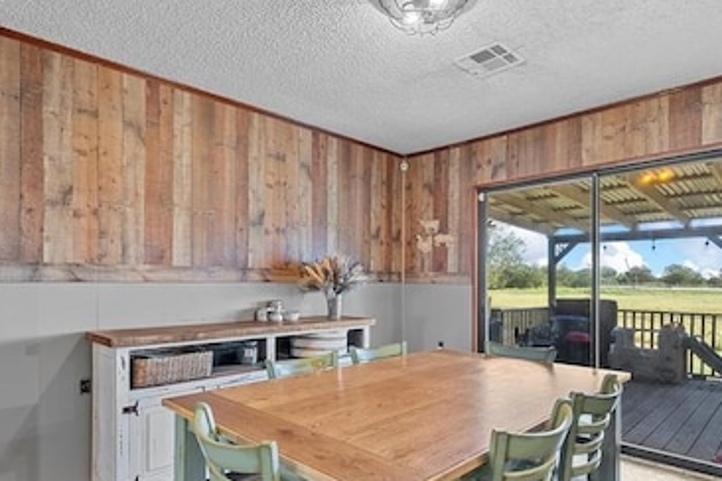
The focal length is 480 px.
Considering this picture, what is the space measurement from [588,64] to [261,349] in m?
2.73

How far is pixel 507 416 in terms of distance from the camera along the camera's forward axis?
160 centimetres

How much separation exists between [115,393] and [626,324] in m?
3.51

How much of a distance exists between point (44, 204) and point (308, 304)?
199 centimetres

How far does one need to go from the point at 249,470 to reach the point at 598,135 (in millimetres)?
3524

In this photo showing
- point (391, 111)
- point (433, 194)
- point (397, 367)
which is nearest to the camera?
point (397, 367)

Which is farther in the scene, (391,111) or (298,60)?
(391,111)

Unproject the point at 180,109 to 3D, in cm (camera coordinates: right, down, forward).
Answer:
(-121, -85, 326)

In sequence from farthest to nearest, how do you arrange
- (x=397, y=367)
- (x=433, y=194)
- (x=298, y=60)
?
(x=433, y=194) > (x=298, y=60) > (x=397, y=367)

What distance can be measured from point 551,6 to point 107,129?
2.52 metres

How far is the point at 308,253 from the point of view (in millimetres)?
4012

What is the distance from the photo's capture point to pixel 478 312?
4.32m

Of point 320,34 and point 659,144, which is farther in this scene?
point 659,144

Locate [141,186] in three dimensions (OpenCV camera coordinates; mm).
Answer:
(-1396, -326, 3036)

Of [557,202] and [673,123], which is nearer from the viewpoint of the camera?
[673,123]

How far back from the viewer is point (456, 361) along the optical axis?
2612 mm

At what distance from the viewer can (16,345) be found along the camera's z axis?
246 centimetres

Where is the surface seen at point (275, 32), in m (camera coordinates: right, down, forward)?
(-0.45, -1.07, 2.62)

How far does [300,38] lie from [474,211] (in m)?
2.34

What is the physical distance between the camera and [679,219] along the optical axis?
336 cm

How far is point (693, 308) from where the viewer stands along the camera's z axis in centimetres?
331

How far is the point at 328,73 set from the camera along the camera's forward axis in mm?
3111

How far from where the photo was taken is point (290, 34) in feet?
8.67
